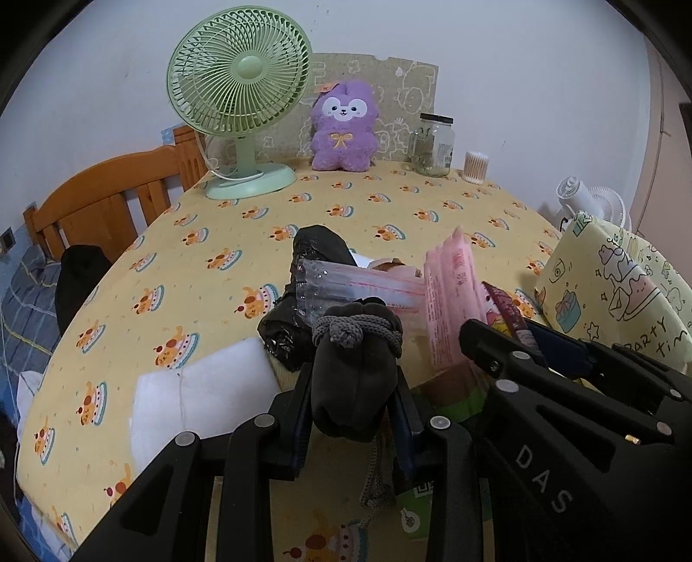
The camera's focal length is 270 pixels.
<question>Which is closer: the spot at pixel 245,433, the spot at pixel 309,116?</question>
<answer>the spot at pixel 245,433</answer>
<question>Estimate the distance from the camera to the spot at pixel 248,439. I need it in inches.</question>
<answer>about 2.6 inches</answer>
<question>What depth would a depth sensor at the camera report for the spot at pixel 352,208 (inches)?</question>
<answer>about 13.6 inches</answer>
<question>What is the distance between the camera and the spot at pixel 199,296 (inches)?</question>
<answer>about 8.2 inches</answer>
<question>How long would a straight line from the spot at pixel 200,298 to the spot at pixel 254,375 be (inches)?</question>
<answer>about 4.6 inches</answer>
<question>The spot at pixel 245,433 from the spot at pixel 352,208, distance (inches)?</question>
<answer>about 12.9 inches</answer>
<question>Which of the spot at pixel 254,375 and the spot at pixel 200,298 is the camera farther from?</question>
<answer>the spot at pixel 200,298</answer>
